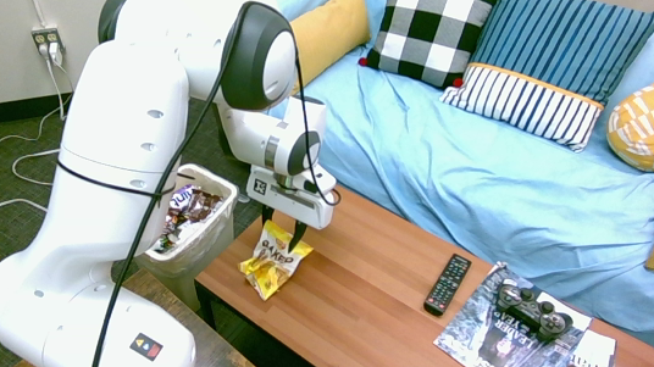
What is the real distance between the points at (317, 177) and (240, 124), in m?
0.201
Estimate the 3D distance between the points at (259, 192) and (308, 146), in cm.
23.5
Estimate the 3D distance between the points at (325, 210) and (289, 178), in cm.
9.6
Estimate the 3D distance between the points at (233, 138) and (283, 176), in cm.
15.2
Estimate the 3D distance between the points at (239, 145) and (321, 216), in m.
0.230
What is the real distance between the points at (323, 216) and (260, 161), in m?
0.189
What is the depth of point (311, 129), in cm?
87.0
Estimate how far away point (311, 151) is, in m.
0.866
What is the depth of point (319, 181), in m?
0.949
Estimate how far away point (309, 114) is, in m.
0.883
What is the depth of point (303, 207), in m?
0.991
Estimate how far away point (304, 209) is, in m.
0.990
